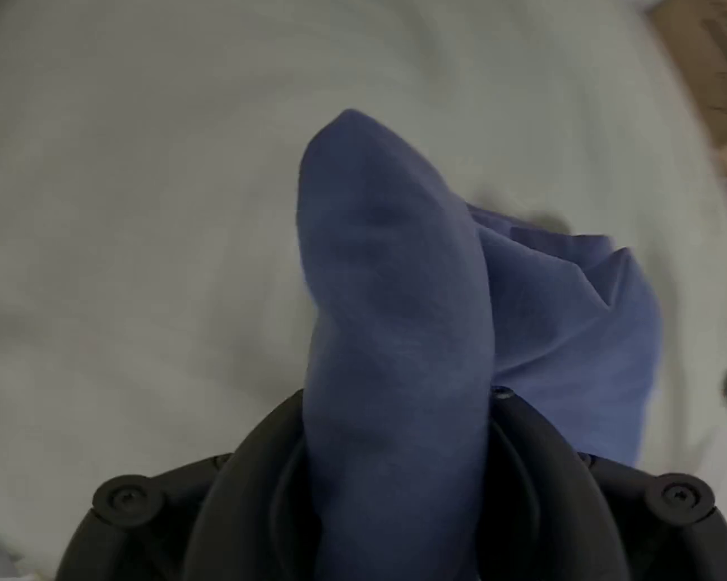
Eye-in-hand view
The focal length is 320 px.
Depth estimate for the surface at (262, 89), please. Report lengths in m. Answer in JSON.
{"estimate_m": 0.132}
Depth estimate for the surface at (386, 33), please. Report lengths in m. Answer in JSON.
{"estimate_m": 0.153}
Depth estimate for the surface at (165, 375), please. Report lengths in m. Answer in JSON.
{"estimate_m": 0.116}
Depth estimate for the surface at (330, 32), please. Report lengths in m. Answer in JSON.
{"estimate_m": 0.144}
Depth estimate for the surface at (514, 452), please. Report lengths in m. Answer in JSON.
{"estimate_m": 0.064}
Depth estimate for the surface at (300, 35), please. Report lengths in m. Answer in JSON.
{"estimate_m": 0.139}
